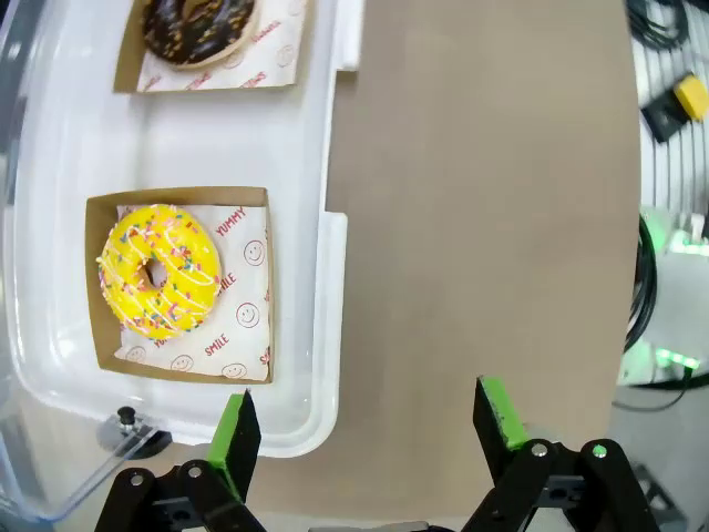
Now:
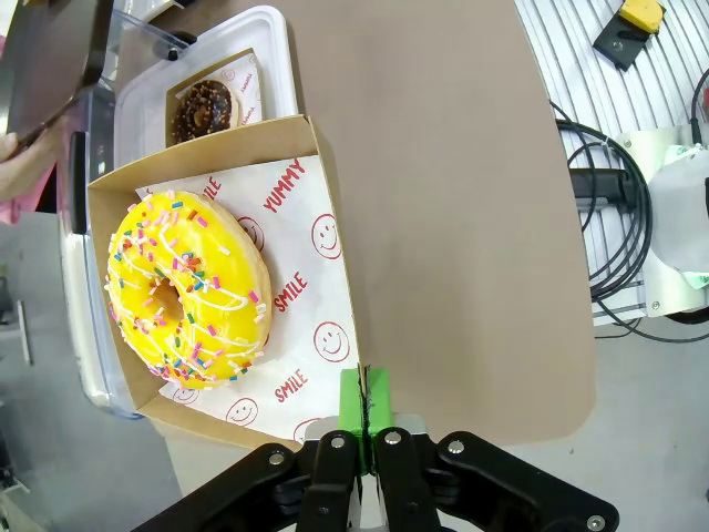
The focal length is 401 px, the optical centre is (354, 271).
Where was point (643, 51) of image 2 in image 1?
[677, 132]
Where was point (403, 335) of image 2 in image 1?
[423, 396]
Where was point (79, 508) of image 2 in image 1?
out of view
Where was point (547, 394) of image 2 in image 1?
hidden
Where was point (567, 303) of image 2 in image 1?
[598, 384]
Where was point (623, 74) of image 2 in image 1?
[656, 145]
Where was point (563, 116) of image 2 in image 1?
hidden
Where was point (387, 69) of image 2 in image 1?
[488, 51]
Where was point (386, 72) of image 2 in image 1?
[486, 54]
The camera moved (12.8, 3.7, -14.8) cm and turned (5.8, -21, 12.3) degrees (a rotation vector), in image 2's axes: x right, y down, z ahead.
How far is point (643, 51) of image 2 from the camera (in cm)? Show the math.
Same point in image 1: (677, 132)
Lens distortion: too large to triangulate
Estimated depth ≈ 40.2 cm
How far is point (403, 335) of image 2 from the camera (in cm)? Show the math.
Same point in image 1: (423, 396)
Lens distortion: small
Corrected for the turn = (423, 396) rotated by (-5.8, 21, -12.3) degrees = (636, 428)
Shift in x = 636 - 403 = 233 px
Pixels from centre = 636 - 354 = 282 px
Depth = (focal length × move right - pixels from centre × move ahead) / shift = (401 × 12.8 - 282 × (-14.8)) / 233 = (5132.8 - (-4173.6)) / 233 = 9306.4 / 233 = 39.9 cm
